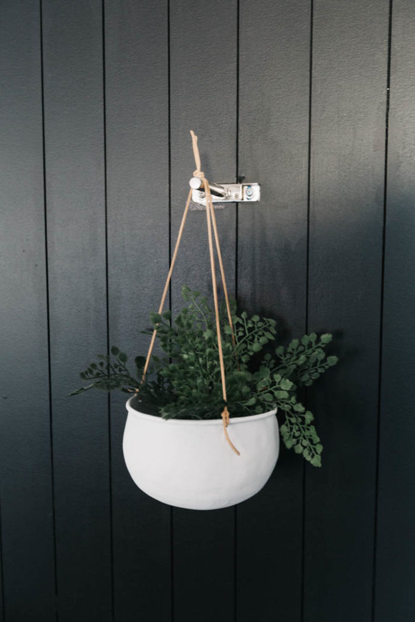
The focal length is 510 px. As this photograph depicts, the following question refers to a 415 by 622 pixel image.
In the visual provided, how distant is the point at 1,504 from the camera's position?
1309 mm

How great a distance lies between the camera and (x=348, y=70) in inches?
41.8

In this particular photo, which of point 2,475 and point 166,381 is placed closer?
point 166,381

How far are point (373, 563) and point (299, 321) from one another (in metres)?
0.56

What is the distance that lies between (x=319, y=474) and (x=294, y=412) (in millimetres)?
169

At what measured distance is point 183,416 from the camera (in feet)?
3.05

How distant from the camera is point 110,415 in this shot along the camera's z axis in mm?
1228

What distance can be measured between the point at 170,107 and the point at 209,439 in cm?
73

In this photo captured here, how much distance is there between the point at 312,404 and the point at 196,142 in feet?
1.98

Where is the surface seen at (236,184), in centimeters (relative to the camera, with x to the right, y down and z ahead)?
(6, -27, 111)

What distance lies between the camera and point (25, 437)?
1278 millimetres

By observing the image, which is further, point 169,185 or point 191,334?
point 169,185

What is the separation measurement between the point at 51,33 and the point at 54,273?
0.56 metres

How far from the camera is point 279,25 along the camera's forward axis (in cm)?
109

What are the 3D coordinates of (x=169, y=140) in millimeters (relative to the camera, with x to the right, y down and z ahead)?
(-86, -383, 1150)

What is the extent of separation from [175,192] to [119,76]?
0.98ft

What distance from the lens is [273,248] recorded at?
1117 millimetres

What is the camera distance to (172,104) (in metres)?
1.14

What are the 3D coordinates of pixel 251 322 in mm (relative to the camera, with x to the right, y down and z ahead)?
(96, 26, 1108)

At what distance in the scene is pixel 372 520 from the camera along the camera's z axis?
1.12 metres
